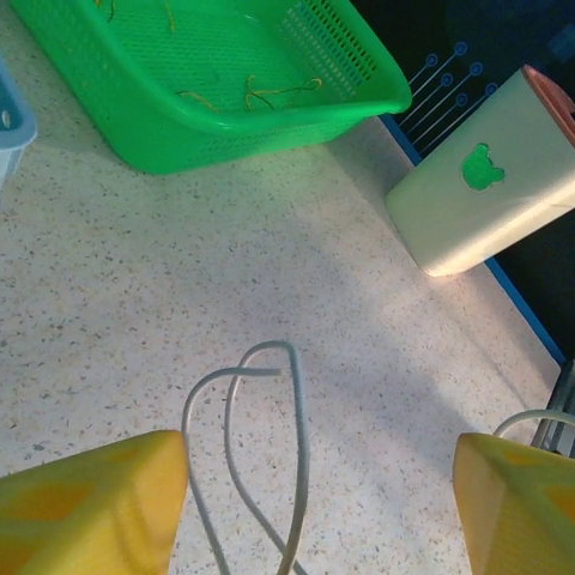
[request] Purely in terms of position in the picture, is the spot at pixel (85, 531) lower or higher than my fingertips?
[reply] lower
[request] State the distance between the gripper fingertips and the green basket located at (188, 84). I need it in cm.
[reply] 43
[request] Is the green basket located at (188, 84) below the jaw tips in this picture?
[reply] no
